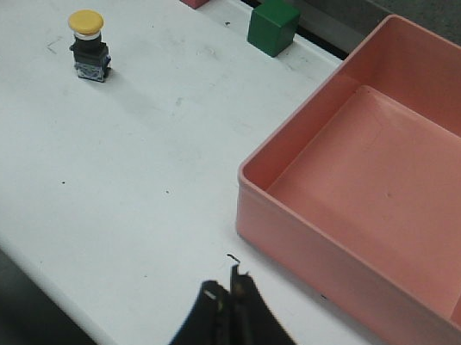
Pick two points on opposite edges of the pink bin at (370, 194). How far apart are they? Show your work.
True size ≈ 30.6 cm
Edge pixels: (367, 37), (367, 326)
Size in the image = 326 − 37 = 289 px
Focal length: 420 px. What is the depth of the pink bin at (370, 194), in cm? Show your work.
Distance from the camera = focal length × true size / size in the image = 420 × 30.6 / 289 = 44.5 cm
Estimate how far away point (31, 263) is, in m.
0.396
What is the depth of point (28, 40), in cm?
55.2
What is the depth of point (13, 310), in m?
1.037
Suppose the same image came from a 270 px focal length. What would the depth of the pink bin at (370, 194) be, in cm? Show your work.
Distance from the camera = focal length × true size / size in the image = 270 × 30.6 / 289 = 28.6 cm
